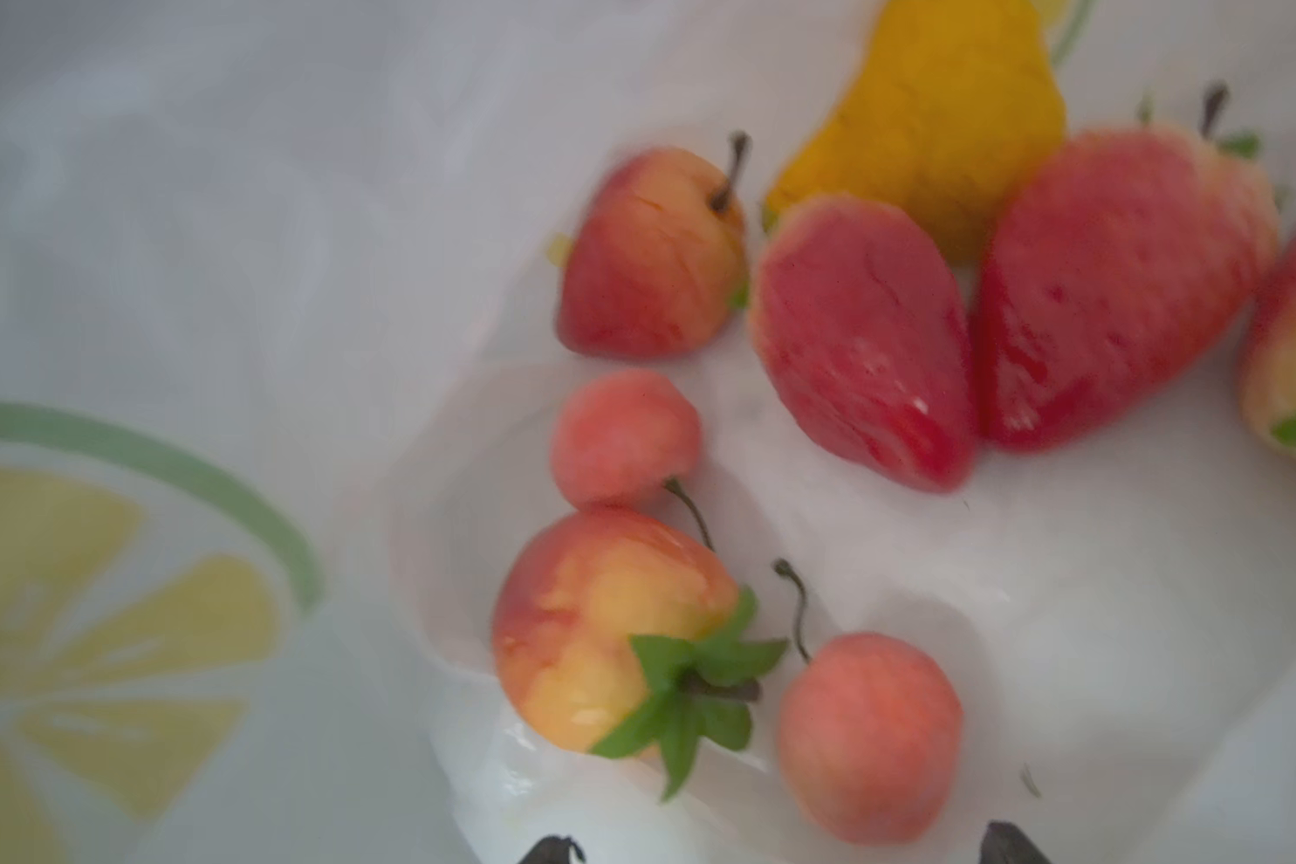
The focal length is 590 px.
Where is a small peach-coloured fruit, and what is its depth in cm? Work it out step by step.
Pixel: (628, 426)
Edge pixels: (555, 480), (685, 398)
Apparent size = sqrt((685 - 555)^2 + (480 - 398)^2) = 154 px
Actual size ≈ 4.4 cm
Depth = focal length * actual size / apparent size = 590 * 4.4 / 154 = 16.9 cm
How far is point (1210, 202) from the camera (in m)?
0.128
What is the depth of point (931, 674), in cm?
13.3
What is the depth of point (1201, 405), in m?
0.151
